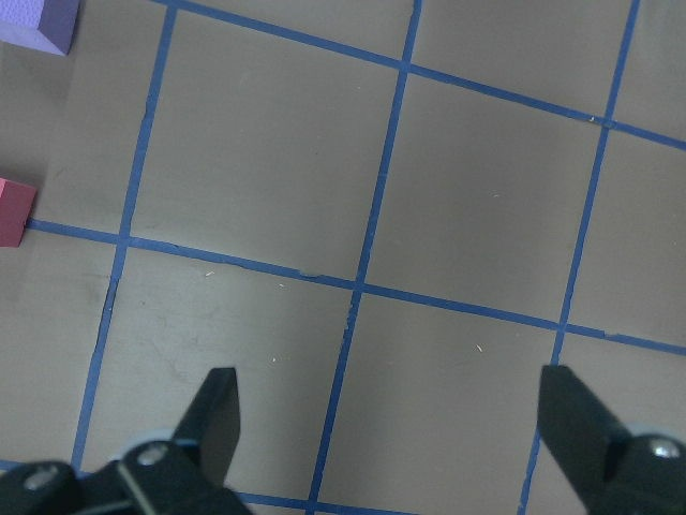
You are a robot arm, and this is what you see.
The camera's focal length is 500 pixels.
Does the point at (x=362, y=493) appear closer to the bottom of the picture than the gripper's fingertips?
yes
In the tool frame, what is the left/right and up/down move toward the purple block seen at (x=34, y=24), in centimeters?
left 28.6 cm / up 17.6 cm
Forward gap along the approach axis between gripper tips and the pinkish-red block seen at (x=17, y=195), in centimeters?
29.1 cm
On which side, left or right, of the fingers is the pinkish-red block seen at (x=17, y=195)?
left
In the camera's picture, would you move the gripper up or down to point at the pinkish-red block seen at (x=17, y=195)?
up
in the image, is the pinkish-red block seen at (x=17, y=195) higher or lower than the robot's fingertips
higher
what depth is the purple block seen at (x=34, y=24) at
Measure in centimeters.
42.1 cm
